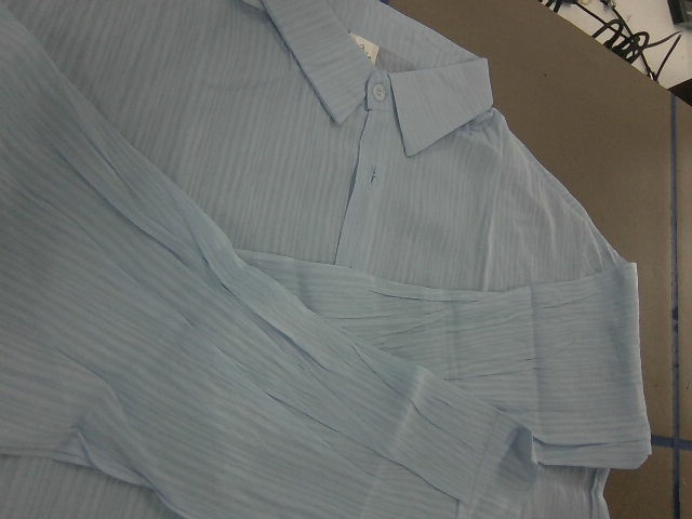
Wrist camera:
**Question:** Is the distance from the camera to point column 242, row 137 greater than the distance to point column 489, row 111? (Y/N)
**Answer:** N

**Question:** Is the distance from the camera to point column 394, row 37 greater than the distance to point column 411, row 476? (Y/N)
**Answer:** Y

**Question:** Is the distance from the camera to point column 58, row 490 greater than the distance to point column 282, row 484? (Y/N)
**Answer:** N

